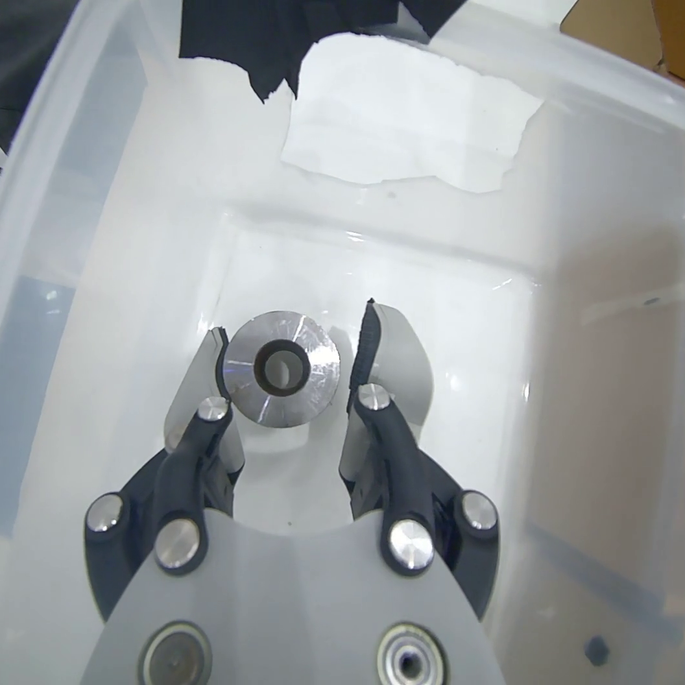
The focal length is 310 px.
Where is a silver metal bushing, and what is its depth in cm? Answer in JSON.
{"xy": [315, 382], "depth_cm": 10.0}
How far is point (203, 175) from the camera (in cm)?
14.5
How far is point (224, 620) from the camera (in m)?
0.047
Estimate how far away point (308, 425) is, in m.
0.148
